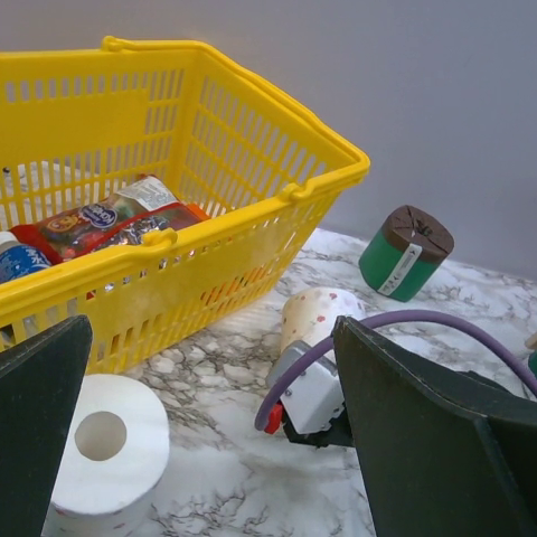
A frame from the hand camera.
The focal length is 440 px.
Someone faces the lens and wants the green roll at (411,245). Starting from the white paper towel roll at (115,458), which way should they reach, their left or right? left
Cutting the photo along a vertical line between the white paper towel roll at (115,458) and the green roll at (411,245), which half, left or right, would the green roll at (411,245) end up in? right
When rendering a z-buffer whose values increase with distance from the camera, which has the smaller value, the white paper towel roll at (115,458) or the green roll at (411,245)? the white paper towel roll
